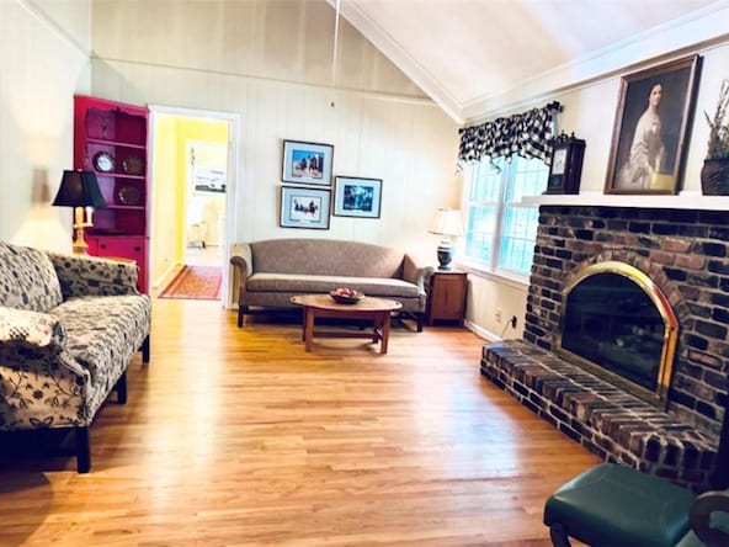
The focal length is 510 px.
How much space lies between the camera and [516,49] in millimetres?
4164

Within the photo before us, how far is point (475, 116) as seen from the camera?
5.44 meters

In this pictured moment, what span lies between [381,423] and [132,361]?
1.93 m

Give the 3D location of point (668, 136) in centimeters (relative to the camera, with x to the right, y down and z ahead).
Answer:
(179, -81, 299)

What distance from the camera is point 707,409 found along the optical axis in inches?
101

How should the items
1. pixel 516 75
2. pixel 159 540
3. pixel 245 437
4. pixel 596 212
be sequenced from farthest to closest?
pixel 516 75
pixel 596 212
pixel 245 437
pixel 159 540

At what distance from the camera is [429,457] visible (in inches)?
102

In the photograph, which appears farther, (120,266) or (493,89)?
(493,89)

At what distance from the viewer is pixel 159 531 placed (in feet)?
6.17

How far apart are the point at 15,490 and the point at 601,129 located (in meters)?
3.96

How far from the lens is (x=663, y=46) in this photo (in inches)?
118

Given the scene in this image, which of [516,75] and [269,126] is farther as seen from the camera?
[269,126]

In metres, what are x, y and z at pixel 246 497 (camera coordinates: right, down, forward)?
(-0.49, 0.94, 2.13)

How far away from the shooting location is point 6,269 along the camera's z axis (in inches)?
109

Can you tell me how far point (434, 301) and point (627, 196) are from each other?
2631 millimetres

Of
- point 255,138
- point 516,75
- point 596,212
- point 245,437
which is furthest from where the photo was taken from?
point 255,138

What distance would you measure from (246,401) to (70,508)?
122 centimetres

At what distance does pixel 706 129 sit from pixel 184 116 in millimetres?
4540

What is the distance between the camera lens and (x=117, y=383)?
299 centimetres

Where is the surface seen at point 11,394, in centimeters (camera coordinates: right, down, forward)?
(-147, 50, 211)

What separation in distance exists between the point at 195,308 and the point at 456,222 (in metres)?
2.96

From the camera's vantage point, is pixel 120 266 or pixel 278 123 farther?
pixel 278 123

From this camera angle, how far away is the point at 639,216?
307 cm
